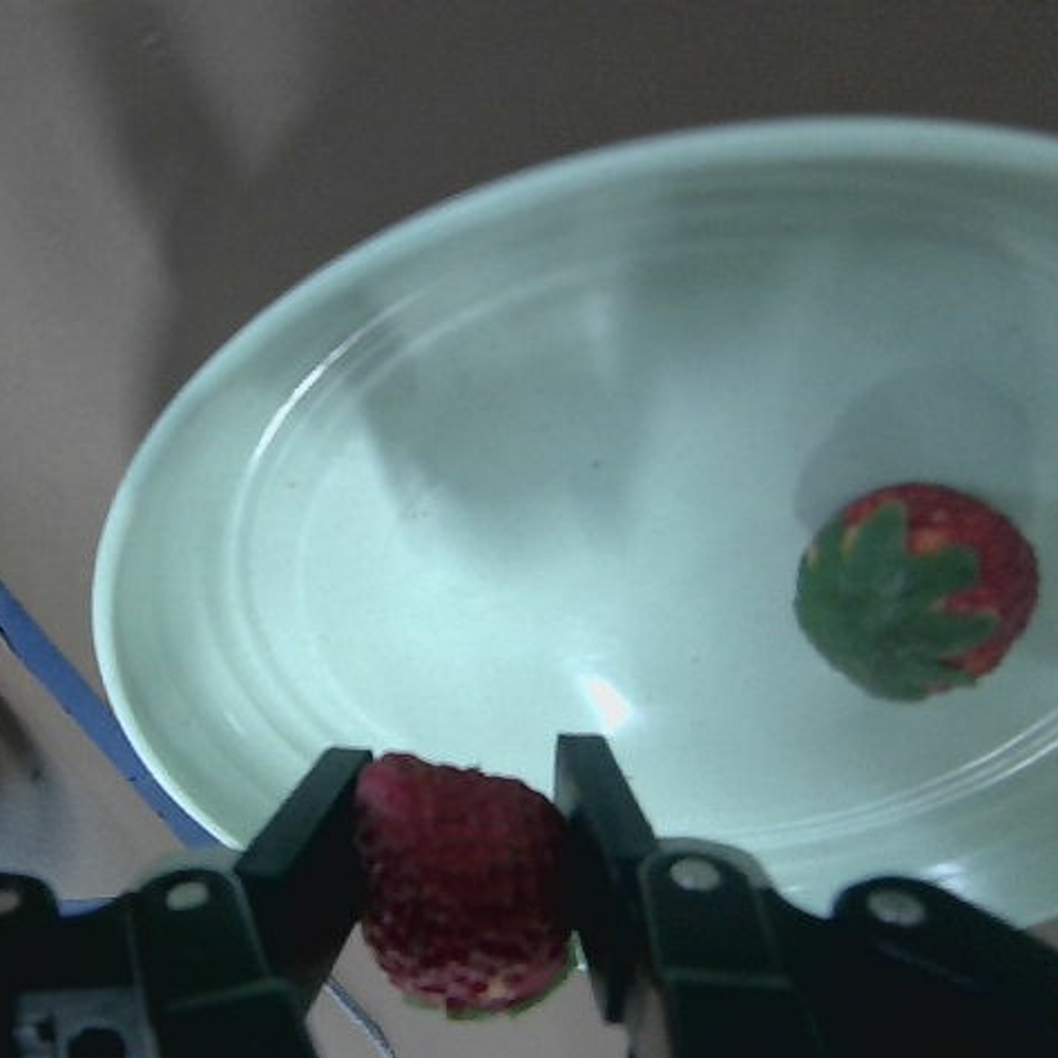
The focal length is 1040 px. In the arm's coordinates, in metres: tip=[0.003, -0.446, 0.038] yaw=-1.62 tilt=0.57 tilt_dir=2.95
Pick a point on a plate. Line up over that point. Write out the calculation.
Plate: at (492, 496)
Where the gripper would land: (468, 612)
Gap right in the image ≈ 0.003 m
Gap up in the image ≈ 0.027 m
Image right, in the arm's axes = (cos(yaw), sin(yaw)) = (cos(-1.62), sin(-1.62)) = (-0.049, -0.999)
Image up, in the arm's axes = (-sin(yaw), cos(yaw)) = (0.999, -0.049)
Move = gap right × image right + gap up × image up = 0.003 × (-0.049, -0.999) + 0.027 × (0.999, -0.049) = (0.027, -0.004) m
Goal = tip + move = (0.003, -0.446) + (0.027, -0.004) = (0.030, -0.450) m
Length of the move = √(0.027² + (-0.004)²) = 0.027 m
Lined up before the move (within 0.02 m)? 0.027 ≥ 0.02, so no
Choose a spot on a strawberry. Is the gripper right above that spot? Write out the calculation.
Strawberry: at (918, 581)
Where the gripper would land: (468, 612)
Gap right in the image ≈ 0.060 m
Gap up in the image ≈ 0.033 m
Image right, in the arm's axes = (cos(yaw), sin(yaw)) = (cos(-1.62), sin(-1.62)) = (-0.049, -0.999)
Image up, in the arm's axes = (-sin(yaw), cos(yaw)) = (0.999, -0.049)
Move = gap right × image right + gap up × image up = 0.060 × (-0.049, -0.999) + 0.033 × (0.999, -0.049) = (0.030, -0.062) m
Goal = tip + move = (0.003, -0.446) + (0.030, -0.062) = (0.033, -0.508) m
Length of the move = √(0.030² + (-0.062)²) = 0.069 m
Lined up (within 0.02 m)? 0.069 ≥ 0.02, so no
